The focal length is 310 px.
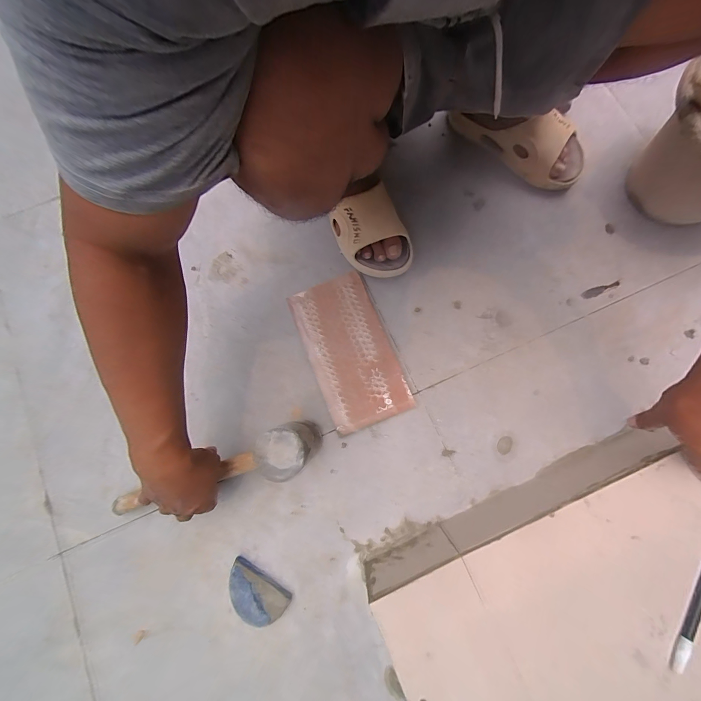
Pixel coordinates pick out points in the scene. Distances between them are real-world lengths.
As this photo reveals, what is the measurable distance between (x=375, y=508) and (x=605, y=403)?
400mm

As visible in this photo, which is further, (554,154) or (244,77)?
(554,154)

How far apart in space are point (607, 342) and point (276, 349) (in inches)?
21.67

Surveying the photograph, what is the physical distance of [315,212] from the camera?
23.2 cm

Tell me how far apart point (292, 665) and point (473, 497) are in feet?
1.130

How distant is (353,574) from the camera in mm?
448

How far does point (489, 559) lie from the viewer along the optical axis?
1.196 feet

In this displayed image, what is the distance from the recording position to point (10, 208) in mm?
601

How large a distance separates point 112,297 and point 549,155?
0.651 metres

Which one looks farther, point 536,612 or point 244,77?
point 536,612

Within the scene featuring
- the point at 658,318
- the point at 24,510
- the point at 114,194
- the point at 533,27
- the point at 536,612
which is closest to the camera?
the point at 114,194

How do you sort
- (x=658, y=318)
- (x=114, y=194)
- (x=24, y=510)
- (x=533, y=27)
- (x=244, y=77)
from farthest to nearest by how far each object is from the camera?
(x=658, y=318) > (x=24, y=510) > (x=533, y=27) > (x=114, y=194) > (x=244, y=77)

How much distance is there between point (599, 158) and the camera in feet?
1.860

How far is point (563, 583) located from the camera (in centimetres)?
35.7

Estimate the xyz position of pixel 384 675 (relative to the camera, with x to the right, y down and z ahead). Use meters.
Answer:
(0.047, 0.446, 0.422)

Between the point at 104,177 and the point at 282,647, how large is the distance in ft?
1.881

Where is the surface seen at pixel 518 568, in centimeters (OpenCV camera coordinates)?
(19.7, 25.7, 36.2)

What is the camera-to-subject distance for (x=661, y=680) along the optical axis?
13.11 inches

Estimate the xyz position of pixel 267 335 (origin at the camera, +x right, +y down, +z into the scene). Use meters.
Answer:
(-0.140, -0.025, 0.518)

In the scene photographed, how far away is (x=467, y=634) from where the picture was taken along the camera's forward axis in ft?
1.158

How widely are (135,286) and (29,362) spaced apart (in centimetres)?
43.1

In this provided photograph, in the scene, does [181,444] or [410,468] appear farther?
[410,468]

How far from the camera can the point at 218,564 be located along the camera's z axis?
44.9cm
